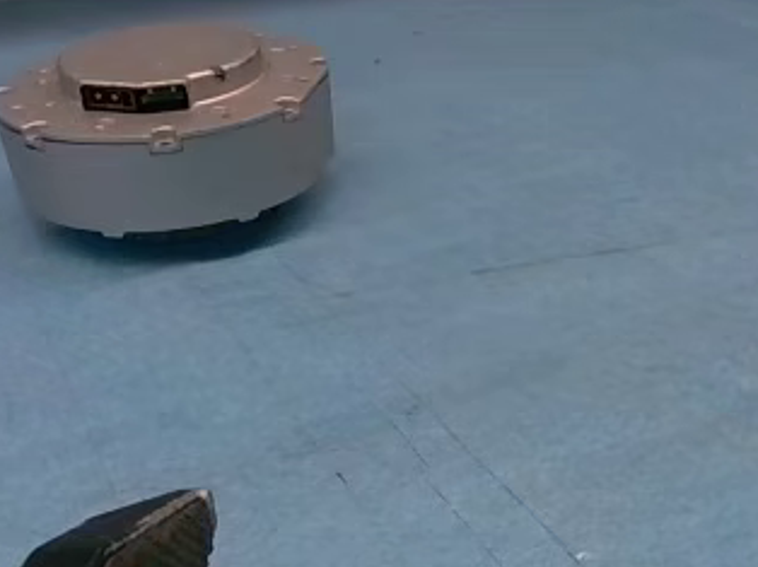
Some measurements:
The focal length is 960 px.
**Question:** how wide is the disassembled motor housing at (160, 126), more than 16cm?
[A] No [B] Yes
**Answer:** [A]

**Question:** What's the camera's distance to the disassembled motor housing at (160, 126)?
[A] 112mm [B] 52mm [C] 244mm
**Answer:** [C]

